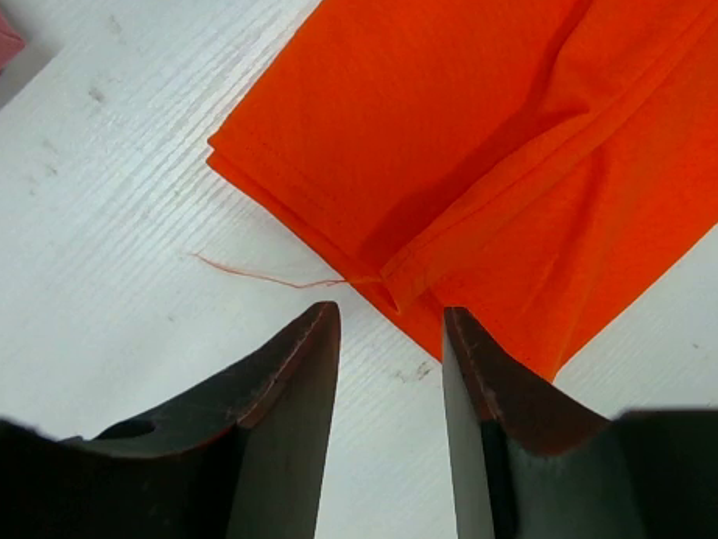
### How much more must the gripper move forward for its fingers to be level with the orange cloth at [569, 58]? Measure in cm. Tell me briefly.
14.7 cm more.

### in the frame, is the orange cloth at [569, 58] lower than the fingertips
No.

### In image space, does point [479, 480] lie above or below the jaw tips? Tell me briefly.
In the image, point [479, 480] is below the jaw tips.

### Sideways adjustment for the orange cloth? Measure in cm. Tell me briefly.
7.2 cm to the right or so.

